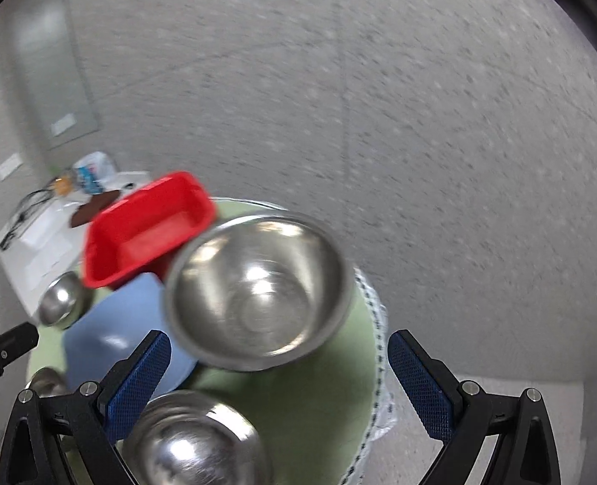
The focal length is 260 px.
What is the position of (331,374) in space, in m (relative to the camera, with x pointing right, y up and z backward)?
(0.036, -0.137, -0.248)

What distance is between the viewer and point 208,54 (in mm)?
429

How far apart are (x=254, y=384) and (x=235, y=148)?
0.533m

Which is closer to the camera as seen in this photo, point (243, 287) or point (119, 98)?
point (243, 287)

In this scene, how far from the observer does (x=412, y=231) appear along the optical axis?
585mm

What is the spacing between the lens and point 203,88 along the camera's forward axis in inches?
19.62

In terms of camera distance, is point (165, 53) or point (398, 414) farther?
point (398, 414)

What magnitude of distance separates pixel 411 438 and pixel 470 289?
74.5 centimetres

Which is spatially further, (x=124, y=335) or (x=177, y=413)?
(x=124, y=335)

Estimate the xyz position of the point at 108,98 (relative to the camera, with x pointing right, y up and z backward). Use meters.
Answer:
(-0.589, 0.476, -0.574)

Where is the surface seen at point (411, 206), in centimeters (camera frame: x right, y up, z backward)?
(25.3, 8.2, -54.2)

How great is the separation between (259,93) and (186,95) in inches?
7.85

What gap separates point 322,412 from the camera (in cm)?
21.9

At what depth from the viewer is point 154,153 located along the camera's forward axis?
2.283ft

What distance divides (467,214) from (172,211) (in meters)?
0.624

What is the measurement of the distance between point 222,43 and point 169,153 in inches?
15.39

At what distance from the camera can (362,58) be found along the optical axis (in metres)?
0.363

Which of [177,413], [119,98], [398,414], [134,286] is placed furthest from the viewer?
[398,414]

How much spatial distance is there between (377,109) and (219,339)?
0.455 metres

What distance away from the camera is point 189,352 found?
206 millimetres

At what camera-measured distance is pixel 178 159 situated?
0.685 meters

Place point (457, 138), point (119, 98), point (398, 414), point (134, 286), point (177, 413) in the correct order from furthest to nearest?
point (398, 414) > point (119, 98) > point (457, 138) > point (134, 286) > point (177, 413)

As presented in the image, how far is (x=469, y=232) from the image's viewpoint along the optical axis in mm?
517
